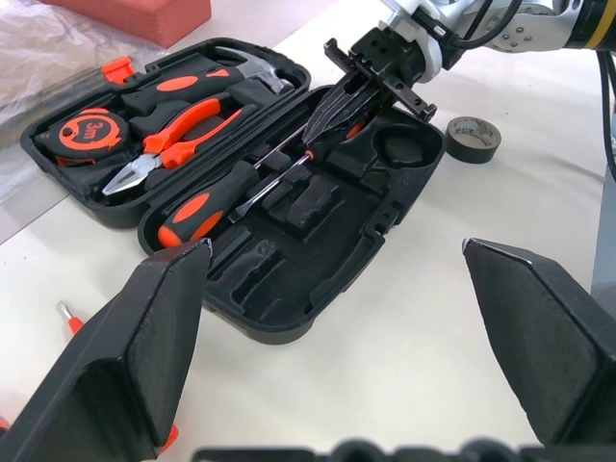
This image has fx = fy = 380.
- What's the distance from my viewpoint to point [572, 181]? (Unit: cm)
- About 34.0 cm.
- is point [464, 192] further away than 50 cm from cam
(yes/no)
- no
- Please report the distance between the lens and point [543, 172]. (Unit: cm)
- Its depth is about 34.5 cm.
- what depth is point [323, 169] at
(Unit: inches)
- 12.0 in.
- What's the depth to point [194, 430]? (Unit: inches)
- Depth: 8.0 in.
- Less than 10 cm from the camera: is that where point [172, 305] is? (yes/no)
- yes
